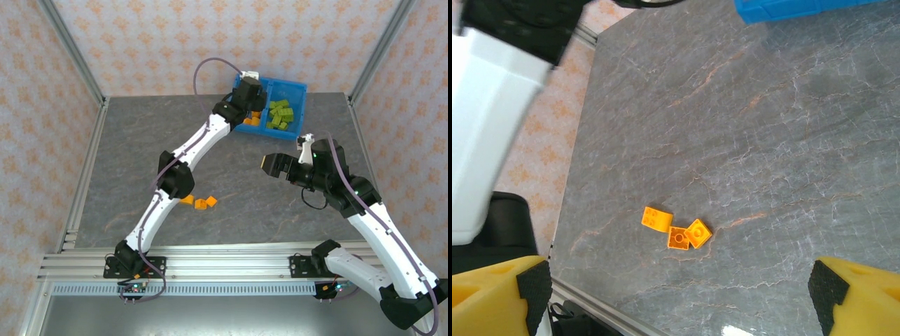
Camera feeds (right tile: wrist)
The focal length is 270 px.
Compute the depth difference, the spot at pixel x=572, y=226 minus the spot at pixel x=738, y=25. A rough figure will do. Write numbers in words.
two hundred two millimetres
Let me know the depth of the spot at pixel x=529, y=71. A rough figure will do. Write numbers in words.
one hundred seventy-nine millimetres
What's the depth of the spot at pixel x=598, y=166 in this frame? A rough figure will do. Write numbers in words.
six hundred fifty-seven millimetres
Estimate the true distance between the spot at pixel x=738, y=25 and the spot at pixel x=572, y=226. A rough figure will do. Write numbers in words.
five hundred seventy-four millimetres
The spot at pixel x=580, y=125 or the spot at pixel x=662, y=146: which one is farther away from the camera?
the spot at pixel x=580, y=125
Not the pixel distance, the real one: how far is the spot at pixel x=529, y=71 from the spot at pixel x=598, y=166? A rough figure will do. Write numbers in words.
four hundred ninety-one millimetres
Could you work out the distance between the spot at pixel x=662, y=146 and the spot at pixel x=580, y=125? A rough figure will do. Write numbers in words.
three hundred fifty-six millimetres
